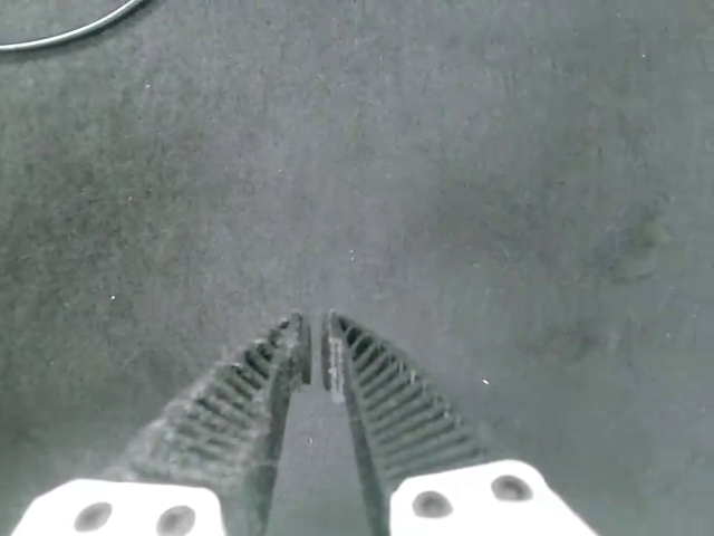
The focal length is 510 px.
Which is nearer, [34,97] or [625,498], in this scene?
[34,97]

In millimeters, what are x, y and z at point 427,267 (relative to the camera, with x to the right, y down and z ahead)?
(32, 3, 208)

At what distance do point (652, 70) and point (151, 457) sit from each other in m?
0.234

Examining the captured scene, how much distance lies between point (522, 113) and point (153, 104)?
0.145m

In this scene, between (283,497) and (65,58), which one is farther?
(283,497)

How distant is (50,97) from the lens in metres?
0.187

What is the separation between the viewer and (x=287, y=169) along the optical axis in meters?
0.199

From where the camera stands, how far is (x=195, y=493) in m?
0.074

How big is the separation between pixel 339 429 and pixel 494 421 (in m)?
0.066

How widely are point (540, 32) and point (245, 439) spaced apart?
19.6 cm

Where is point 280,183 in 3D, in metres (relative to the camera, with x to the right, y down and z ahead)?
(-0.027, -0.030, 0.199)

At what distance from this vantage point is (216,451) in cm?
8.5

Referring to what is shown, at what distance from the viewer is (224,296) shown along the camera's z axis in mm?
199

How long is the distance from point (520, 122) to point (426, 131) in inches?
1.55

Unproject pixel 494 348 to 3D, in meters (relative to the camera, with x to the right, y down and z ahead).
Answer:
(0.061, 0.037, 0.214)

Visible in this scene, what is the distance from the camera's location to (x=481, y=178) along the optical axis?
0.208 metres

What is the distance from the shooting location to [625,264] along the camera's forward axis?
0.713 ft

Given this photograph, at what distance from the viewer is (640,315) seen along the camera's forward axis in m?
0.220

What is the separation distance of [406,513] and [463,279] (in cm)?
14.5

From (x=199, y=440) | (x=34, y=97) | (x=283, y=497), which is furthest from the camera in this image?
(x=283, y=497)

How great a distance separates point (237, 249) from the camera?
0.652 feet

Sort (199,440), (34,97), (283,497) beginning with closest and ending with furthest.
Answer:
(199,440), (34,97), (283,497)
